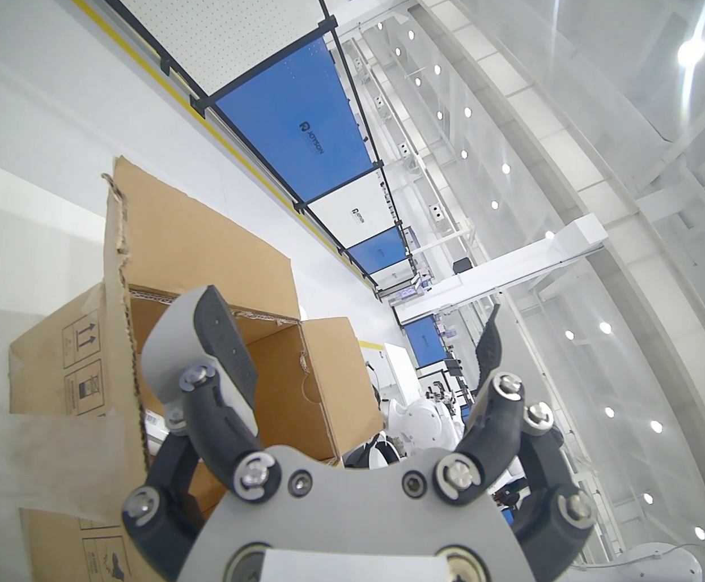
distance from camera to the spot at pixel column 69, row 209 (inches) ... 13.4
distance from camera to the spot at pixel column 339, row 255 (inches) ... 169.8
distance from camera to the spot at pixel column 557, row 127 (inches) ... 177.3
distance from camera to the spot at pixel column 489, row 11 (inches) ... 180.8
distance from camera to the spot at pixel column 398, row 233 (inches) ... 168.2
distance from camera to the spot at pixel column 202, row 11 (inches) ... 59.2
